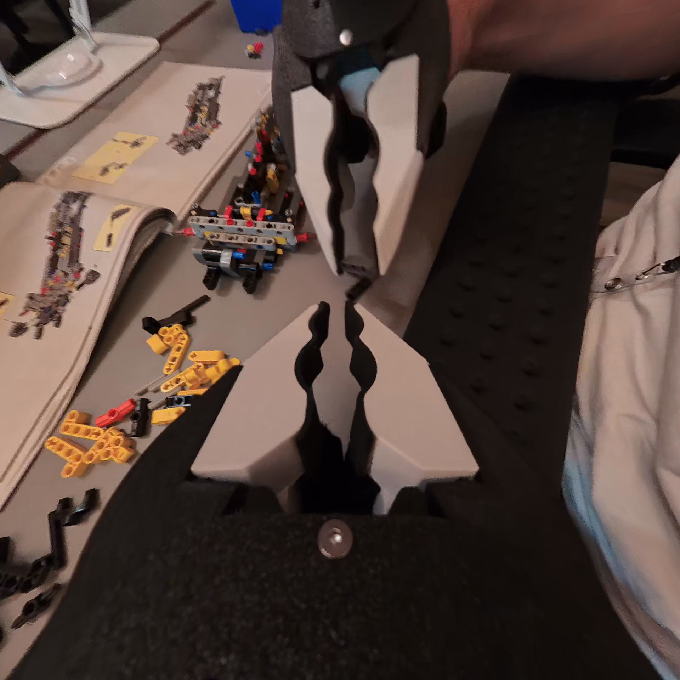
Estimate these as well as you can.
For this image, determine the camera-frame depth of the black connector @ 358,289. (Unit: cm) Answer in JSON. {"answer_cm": 19.0}
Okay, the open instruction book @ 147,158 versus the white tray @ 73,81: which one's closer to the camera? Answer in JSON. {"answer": "open instruction book"}
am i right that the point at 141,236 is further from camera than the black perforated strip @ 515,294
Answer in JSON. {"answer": true}
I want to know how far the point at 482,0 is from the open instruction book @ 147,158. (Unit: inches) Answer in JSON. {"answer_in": 12.8}
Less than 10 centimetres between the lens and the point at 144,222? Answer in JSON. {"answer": false}
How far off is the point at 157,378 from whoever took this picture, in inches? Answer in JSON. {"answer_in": 7.8}
